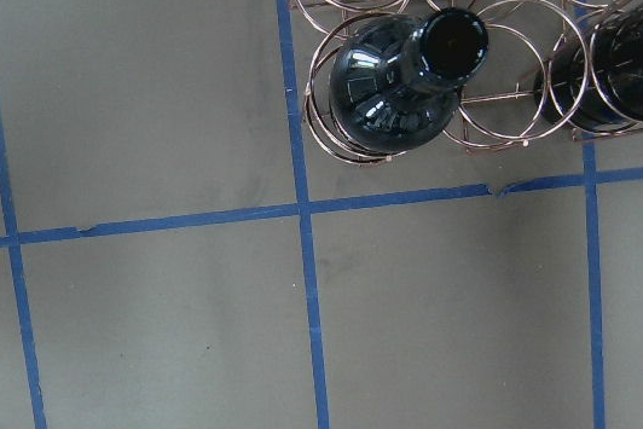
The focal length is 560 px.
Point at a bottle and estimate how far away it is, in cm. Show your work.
Location: (388, 58)
Opposite edges: (347, 40), (458, 104)
Size in pixels = √((458 − 347)² + (104 − 40)²) = 128 px
Actual size ≈ 6.8 cm
Distance = focal length × actual size ÷ size in pixels = 560 × 6.8 ÷ 128 = 29.8 cm
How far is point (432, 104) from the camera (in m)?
0.292
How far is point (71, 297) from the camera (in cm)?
47.2
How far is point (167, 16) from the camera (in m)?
0.446
